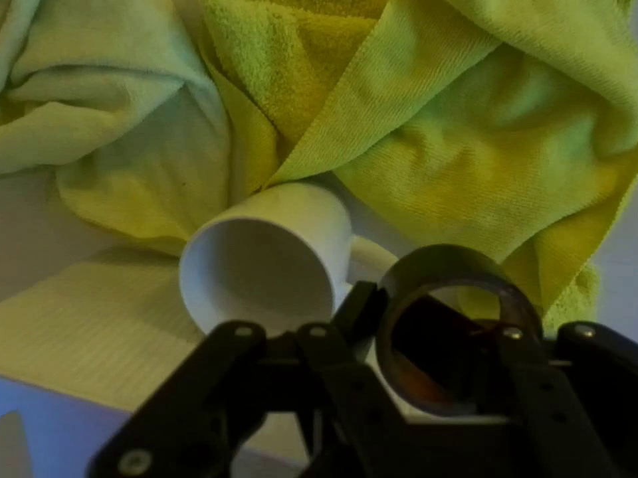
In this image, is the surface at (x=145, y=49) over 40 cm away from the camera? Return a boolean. False
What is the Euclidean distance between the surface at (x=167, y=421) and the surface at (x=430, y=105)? 22.9 cm
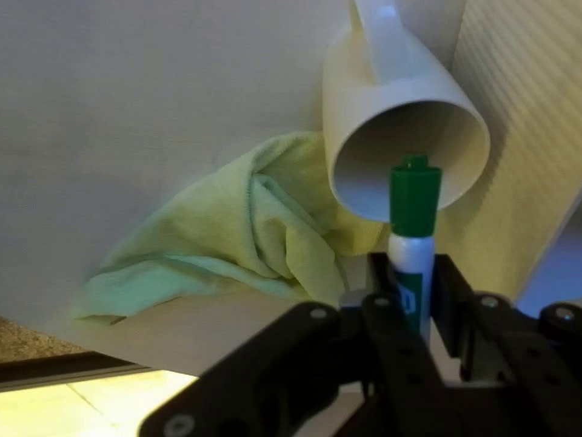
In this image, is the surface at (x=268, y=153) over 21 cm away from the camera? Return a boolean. True
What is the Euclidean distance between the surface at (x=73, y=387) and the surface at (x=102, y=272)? 220.0 cm
